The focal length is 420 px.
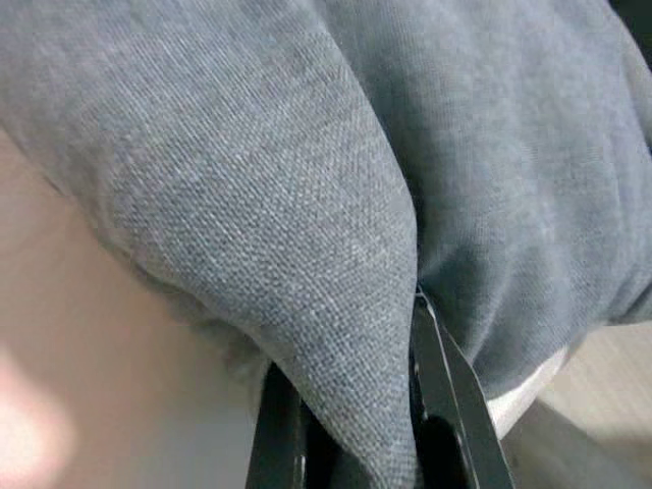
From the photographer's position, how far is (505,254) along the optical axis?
85 mm

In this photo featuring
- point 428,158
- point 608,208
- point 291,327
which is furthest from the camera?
point 608,208

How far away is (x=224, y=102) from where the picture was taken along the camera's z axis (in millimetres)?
63

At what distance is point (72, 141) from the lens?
0.228 feet

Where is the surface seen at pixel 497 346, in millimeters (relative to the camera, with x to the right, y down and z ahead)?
(41, 25, 100)

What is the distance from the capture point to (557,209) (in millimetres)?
96

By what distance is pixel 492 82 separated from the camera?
88mm

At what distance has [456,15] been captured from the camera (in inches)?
3.47

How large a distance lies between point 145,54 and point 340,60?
32mm

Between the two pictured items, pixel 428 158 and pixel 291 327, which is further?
pixel 428 158

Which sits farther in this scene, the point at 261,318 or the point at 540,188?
the point at 540,188

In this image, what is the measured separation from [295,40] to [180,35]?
1.9cm

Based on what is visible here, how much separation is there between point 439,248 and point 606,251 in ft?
0.164

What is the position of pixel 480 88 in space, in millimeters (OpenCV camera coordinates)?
(31, -32, 85)

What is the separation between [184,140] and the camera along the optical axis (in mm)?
61

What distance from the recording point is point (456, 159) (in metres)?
0.081

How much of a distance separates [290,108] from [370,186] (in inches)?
0.68

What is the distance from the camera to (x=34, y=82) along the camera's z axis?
0.238 ft

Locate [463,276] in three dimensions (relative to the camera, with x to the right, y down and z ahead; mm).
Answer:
(28, 7, 86)

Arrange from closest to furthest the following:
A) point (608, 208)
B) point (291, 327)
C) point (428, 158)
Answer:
point (291, 327), point (428, 158), point (608, 208)

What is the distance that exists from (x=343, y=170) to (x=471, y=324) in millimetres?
47

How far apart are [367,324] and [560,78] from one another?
85 millimetres

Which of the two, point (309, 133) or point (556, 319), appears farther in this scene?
point (556, 319)
